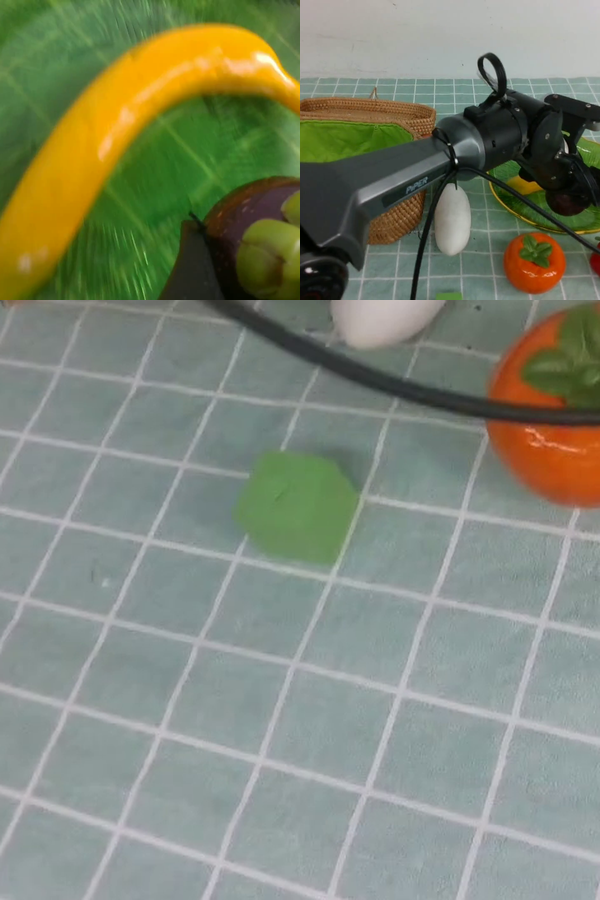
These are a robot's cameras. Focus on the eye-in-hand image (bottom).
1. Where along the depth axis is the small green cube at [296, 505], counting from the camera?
I'd estimate 18.7 inches.
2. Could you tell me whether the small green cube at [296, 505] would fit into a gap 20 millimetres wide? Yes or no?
no
